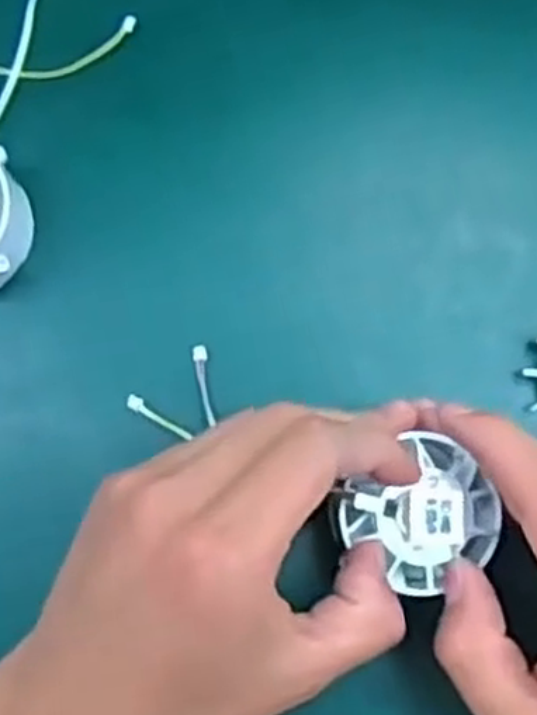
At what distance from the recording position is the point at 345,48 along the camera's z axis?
0.389 m

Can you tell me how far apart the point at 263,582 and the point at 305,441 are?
39 millimetres

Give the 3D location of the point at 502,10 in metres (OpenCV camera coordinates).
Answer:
(0.084, -0.126, 0.373)

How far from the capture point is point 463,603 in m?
0.303

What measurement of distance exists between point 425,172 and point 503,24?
0.059m

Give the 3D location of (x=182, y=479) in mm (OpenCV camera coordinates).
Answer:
(-24, 34, 282)

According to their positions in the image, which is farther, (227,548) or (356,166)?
(356,166)

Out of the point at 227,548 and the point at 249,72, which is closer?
the point at 227,548

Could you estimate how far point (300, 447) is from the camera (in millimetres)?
282

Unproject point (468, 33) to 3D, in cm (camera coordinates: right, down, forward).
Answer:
(7.3, -11.9, 37.9)

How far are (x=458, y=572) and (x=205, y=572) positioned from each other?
8.4cm

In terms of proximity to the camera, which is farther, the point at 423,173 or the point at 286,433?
the point at 423,173

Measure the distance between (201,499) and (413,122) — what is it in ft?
0.610

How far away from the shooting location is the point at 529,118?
1.234ft

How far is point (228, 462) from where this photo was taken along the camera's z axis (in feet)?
0.932

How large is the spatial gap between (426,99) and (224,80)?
0.078m

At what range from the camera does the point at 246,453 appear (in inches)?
11.22

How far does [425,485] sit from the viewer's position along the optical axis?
31.3cm

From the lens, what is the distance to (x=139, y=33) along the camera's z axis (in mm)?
386

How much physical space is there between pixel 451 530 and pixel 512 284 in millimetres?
111

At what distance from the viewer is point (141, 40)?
0.386 meters
